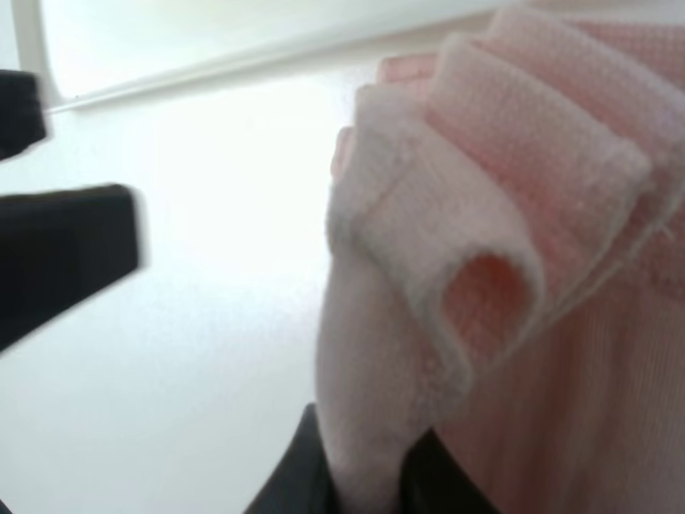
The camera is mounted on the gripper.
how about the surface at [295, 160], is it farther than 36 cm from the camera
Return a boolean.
false
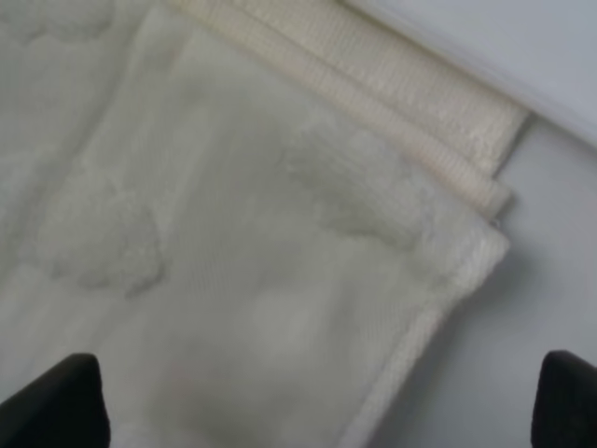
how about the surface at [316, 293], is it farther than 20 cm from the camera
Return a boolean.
false
